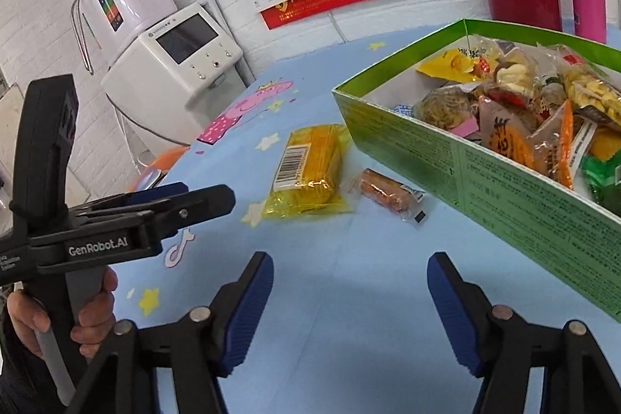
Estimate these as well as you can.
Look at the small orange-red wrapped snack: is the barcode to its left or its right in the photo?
left

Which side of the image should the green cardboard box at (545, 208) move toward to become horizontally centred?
left

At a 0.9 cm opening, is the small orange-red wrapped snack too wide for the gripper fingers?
yes

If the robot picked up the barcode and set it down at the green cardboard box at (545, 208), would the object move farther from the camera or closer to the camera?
closer

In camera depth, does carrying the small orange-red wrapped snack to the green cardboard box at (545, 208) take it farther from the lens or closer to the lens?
closer

